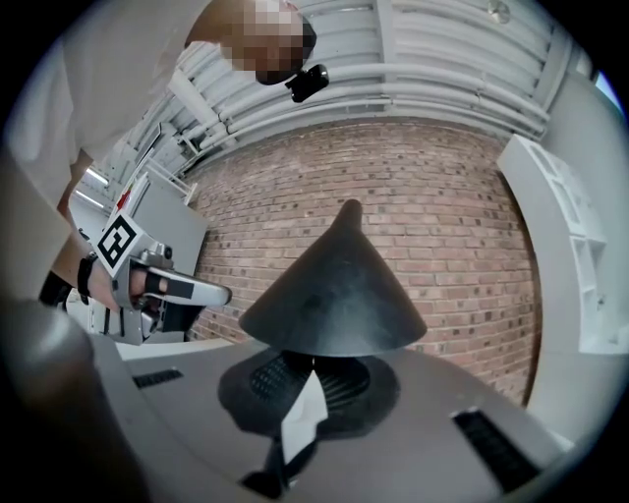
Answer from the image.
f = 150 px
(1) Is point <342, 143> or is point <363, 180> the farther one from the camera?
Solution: point <342, 143>
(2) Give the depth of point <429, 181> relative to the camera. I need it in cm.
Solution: 68.3 cm
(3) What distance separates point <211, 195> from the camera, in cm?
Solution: 123.0 cm
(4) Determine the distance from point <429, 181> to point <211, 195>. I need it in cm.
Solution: 174.6 cm
